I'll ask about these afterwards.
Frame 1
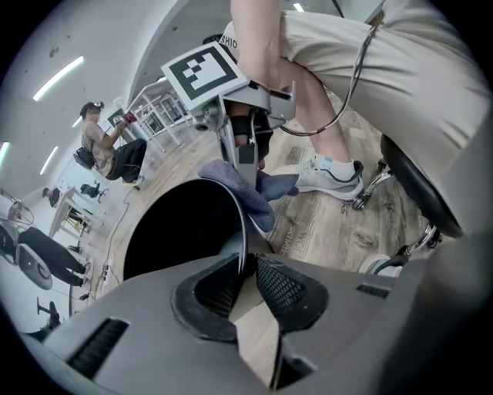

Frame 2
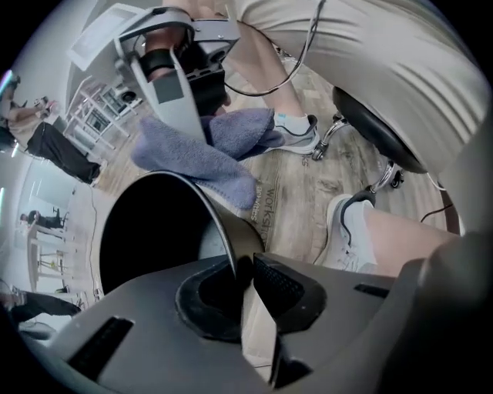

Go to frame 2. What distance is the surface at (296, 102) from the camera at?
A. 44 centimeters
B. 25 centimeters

B.

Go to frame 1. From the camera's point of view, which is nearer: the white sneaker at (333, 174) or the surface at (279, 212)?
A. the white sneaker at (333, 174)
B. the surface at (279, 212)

A.

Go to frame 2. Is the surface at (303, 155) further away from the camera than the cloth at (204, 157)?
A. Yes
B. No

A.

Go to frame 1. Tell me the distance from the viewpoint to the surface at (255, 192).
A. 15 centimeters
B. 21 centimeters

A.

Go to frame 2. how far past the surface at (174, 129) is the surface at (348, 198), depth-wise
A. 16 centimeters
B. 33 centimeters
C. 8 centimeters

A.

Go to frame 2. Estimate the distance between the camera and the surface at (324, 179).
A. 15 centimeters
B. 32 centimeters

B.

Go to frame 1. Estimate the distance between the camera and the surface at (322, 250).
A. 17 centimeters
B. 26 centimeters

B.

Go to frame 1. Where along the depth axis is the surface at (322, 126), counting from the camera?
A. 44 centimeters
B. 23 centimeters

B.

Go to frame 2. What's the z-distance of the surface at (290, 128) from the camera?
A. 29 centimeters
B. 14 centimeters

A.

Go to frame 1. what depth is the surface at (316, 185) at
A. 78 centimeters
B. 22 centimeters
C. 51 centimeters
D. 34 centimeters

D.

